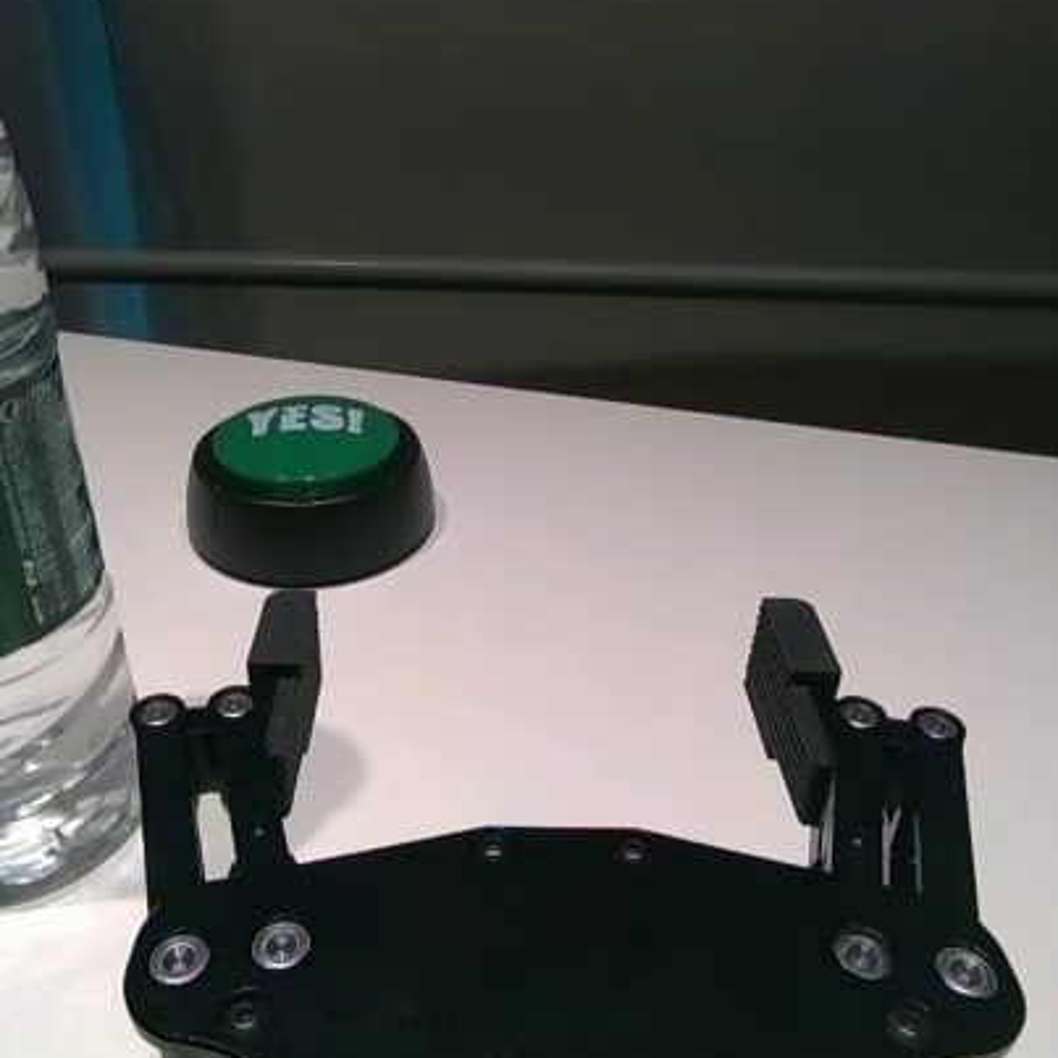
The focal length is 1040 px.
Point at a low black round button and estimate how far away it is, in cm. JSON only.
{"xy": [313, 484], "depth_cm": 33.3}
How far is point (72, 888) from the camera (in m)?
0.240
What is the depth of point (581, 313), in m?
0.980
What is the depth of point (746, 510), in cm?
38.0
